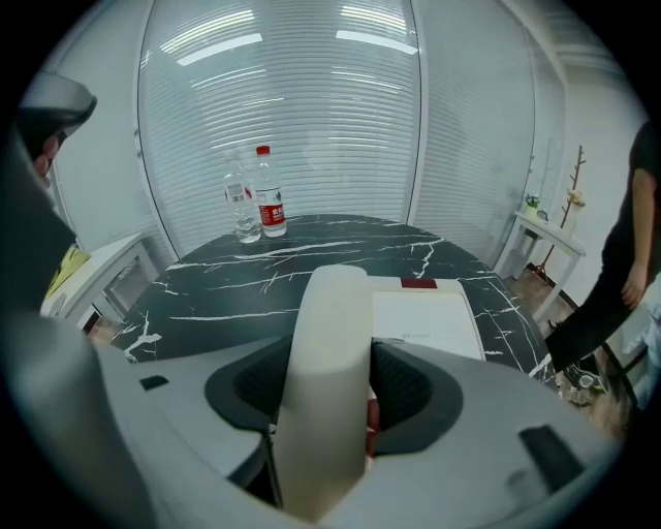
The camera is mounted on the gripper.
Question: How far does the bottles at x=258, y=206 lie from the point of view of this shot? In centimeters, please. Roughly is fine. Just the number.
Answer: 36

Question: Give the 3D distance separating the spot at x=383, y=279 and the bottles at x=258, y=206. In centimeters, please. Roughly is fine. Just the number.
Answer: 35

Question: Estimate the camera's range to the spot at x=250, y=131. In centimeters, please. Roughly is fine. Just the number.
Answer: 39

Question: Where along the depth axis is the spot at x=340, y=234, counting from the camera? In centimeters, please. Roughly is fine. Just the number.
Answer: 41

Question: Could you estimate how far the spot at x=300, y=133 is from the camera? In centimeters, please. Roughly is fine. Just the number.
Answer: 42

Question: Is the spot at x=311, y=245 nearer to the point the photo was taken from than the spot at x=442, y=160? Write 1 for yes and 0 for no.
Answer: 1

Question: Tell me if the spot at x=383, y=279 is beyond 22 centimeters from the camera. Write 1 for yes and 0 for no.
Answer: 0

